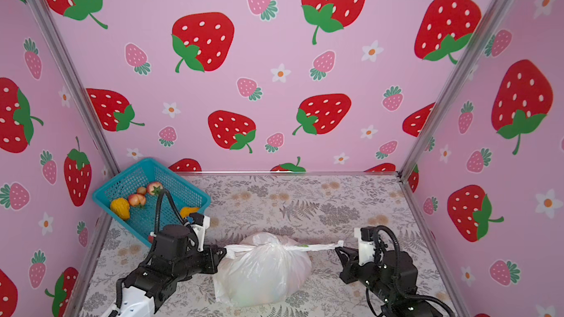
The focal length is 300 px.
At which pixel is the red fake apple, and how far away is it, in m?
(140, 201), 1.097 m
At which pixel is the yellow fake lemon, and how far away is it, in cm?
(121, 206), 106.7 cm
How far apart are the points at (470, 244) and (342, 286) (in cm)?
40.4
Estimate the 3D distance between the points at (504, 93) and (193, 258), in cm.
91.3
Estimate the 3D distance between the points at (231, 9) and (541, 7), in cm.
73.7
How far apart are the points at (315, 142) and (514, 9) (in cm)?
63.3
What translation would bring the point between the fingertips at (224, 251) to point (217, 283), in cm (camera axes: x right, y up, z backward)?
-2.3, -9.7, -4.0
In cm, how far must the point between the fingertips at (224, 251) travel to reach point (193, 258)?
13.1
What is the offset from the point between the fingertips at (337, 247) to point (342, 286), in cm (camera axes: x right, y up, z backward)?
4.7, -13.5, -10.3
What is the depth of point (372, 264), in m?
0.72
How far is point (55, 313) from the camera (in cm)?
87.8
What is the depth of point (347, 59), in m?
0.93
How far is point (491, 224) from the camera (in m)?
0.84
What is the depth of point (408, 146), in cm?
117.6
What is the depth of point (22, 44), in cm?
75.4
